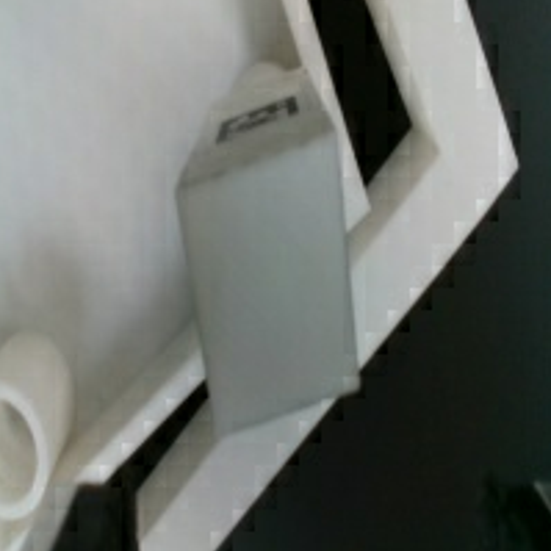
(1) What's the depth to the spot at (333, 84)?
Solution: The spot at (333, 84) sits about 17 cm away.
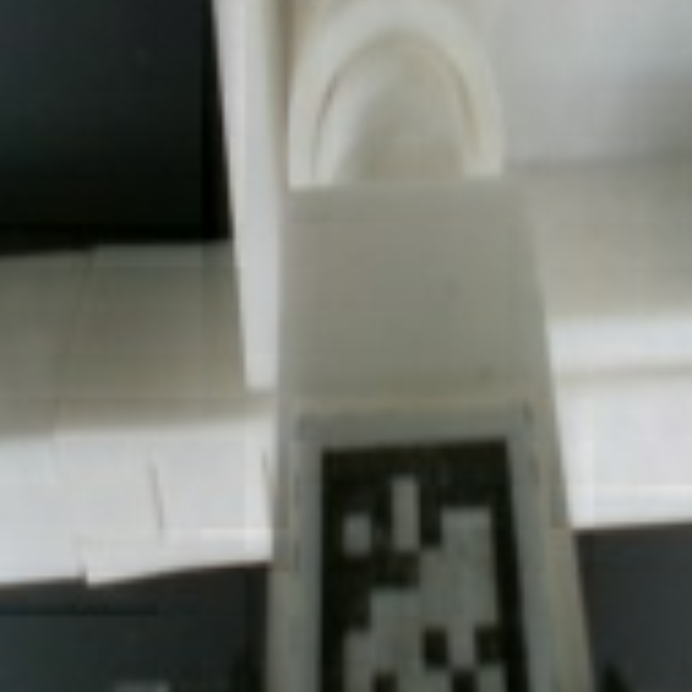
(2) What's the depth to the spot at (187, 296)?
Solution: The spot at (187, 296) sits about 17 cm away.
